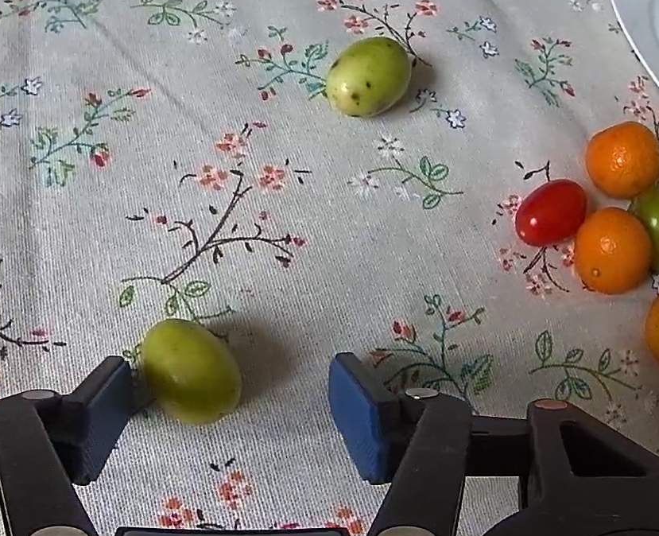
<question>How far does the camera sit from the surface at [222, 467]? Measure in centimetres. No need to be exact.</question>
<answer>16</answer>
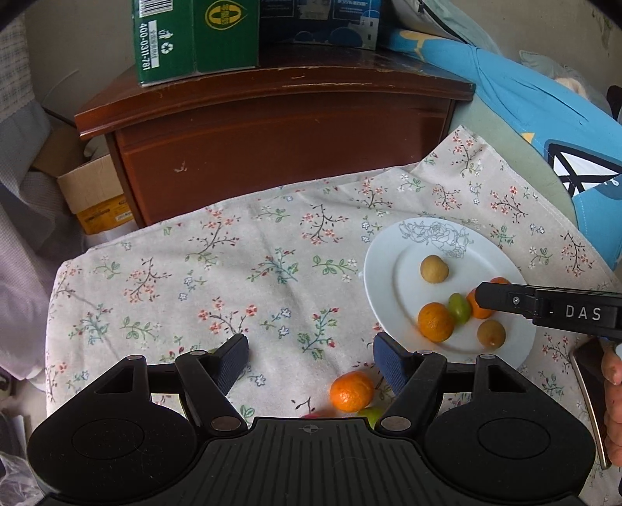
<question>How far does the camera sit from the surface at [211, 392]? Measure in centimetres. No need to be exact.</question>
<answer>7</answer>
